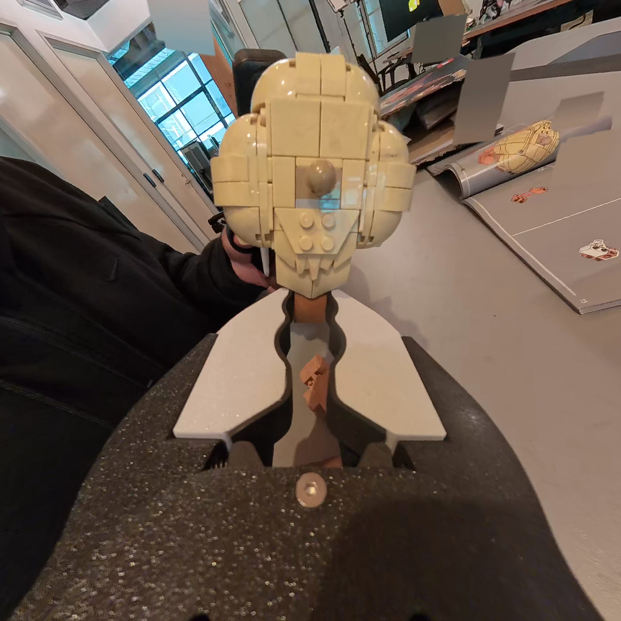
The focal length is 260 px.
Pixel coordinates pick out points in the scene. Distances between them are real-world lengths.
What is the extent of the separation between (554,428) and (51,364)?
1.082 feet

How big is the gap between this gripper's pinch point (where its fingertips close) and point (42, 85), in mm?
3565

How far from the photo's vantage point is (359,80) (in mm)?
92

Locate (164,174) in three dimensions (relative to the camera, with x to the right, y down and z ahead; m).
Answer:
(-1.833, -1.715, 3.278)

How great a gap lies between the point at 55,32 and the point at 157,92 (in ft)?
6.811

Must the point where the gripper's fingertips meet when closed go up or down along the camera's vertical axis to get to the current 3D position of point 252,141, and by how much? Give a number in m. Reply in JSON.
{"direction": "up", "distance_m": 0.051}

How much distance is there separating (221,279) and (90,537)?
0.943ft

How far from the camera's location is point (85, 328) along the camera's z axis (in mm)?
230

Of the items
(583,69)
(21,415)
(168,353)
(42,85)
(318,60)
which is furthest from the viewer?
(42,85)

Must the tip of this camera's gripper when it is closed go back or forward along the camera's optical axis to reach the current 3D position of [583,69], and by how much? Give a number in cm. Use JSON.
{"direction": "forward", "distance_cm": 25.0}

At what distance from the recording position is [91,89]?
8.896ft

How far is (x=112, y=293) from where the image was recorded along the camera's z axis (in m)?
0.265

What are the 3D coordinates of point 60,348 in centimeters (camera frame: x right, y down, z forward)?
(-20.1, 3.1, 20.9)

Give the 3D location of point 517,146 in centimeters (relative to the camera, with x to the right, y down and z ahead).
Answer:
(21.0, -16.7, 26.4)

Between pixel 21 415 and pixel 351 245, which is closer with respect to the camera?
pixel 351 245

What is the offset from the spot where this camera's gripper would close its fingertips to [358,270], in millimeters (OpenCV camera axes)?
(57, -38, 166)

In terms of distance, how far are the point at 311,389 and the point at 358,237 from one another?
12.2 centimetres

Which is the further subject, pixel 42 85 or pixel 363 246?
pixel 42 85

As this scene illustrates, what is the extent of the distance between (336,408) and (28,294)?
277 mm

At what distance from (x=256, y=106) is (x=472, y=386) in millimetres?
184

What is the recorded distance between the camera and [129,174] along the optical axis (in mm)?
2703

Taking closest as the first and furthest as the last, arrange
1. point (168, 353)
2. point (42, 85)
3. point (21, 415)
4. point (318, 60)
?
point (318, 60) < point (21, 415) < point (168, 353) < point (42, 85)

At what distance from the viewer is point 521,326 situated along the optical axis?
0.173 m

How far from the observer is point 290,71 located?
89 mm

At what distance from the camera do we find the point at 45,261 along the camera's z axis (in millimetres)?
235

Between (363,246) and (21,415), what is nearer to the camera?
(363,246)

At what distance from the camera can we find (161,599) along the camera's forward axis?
3.8 cm
